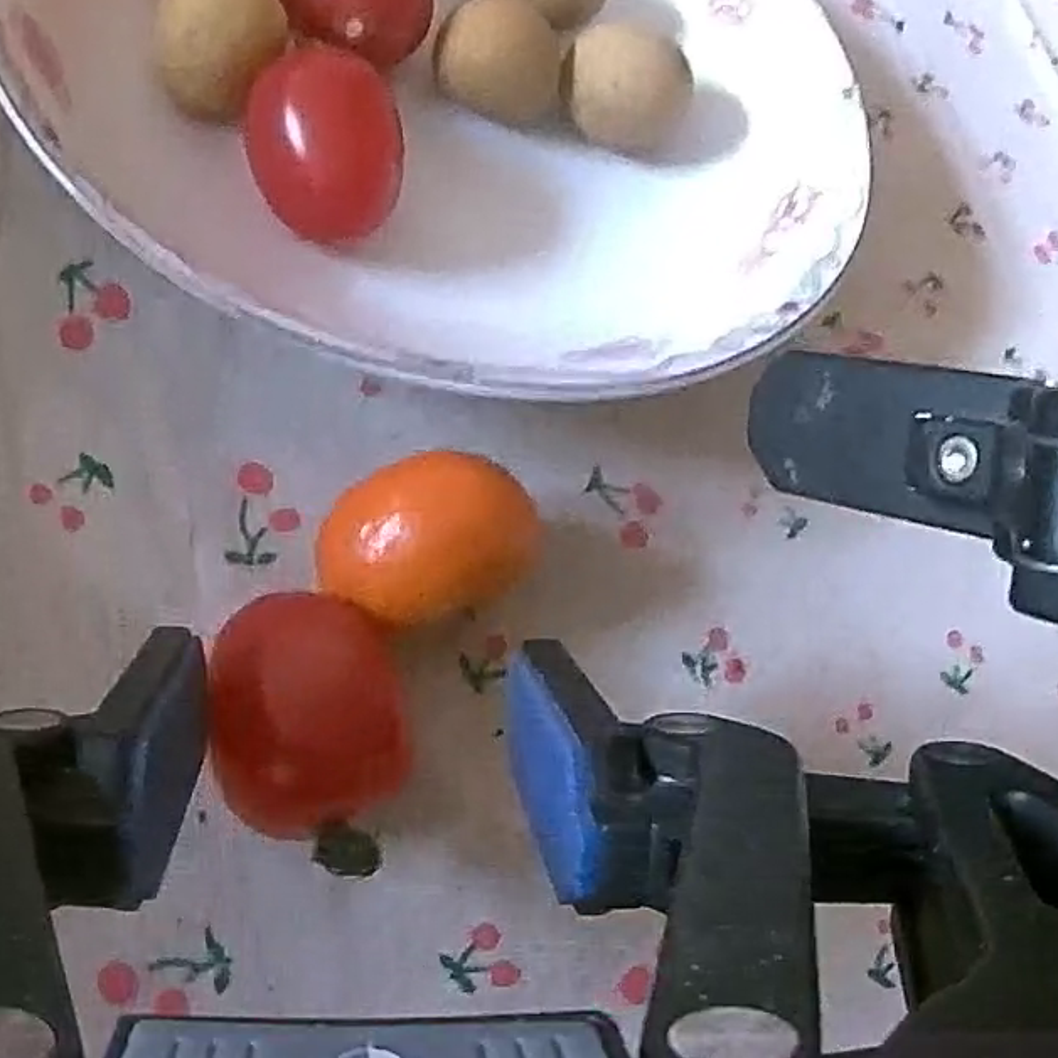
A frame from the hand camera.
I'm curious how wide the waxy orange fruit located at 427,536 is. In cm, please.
approx. 2.4 cm

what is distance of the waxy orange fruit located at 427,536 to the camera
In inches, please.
approx. 7.2 in

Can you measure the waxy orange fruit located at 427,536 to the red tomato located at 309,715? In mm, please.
approx. 34 mm

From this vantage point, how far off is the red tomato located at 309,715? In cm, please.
approx. 16.1 cm

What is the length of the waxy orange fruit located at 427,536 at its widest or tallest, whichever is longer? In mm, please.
approx. 35 mm

